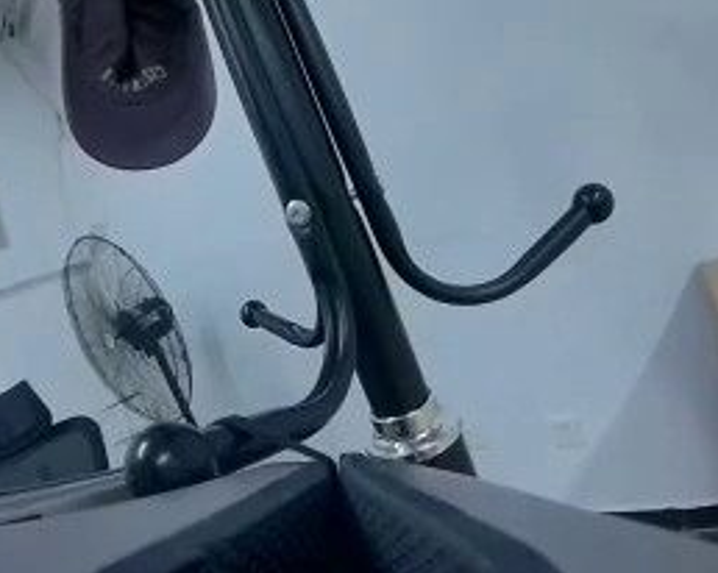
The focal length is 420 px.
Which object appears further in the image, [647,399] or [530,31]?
[647,399]

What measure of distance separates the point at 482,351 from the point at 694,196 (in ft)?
2.123

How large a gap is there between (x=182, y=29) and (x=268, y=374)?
57.28 inches

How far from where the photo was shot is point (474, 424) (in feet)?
4.068

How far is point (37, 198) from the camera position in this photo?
1997mm

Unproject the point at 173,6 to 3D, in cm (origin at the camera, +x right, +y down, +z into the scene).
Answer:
(-18.8, -28.5, 35.7)

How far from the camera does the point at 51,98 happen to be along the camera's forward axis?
2.057m

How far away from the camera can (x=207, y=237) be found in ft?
5.264

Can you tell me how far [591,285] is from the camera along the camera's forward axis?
3.072 ft

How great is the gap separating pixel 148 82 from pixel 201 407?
1.949 meters

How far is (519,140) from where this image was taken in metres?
0.918

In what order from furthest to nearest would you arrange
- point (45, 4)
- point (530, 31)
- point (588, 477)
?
point (45, 4) → point (588, 477) → point (530, 31)

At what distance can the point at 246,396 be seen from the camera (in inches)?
71.15

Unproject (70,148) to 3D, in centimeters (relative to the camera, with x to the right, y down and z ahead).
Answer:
(-164.0, -76.7, 203.2)

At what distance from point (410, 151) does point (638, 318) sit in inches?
27.27

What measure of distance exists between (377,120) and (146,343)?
124.8 cm

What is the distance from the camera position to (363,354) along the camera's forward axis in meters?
0.208

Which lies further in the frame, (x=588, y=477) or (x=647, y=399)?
(x=588, y=477)

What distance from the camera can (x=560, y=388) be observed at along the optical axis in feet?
3.466

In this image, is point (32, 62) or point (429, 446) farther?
point (32, 62)

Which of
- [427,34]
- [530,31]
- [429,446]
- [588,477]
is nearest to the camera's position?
[429,446]

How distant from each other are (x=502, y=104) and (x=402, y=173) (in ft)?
1.033

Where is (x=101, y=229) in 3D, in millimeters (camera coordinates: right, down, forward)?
(-1394, -294, 2051)
